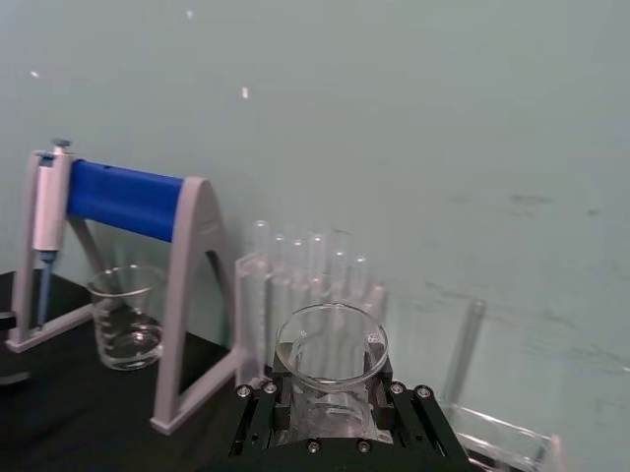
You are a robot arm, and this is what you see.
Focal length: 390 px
Report the point-to-point distance between the spot at <96, 294> and the spot at <171, 38>. (Unit: mm)
325
How far off is the spot at <96, 294> from whoever took this picture (mm)?
467
Which is closer to where the photo was taken from, the spot at <130, 155> or the spot at <171, 335>?
spot at <171, 335>
Between the spot at <282, 295> and the spot at <171, 335>, how far is it (mm)?
140
Is the spot at <171, 38> more in the foreground than the spot at <53, 83>?
Yep
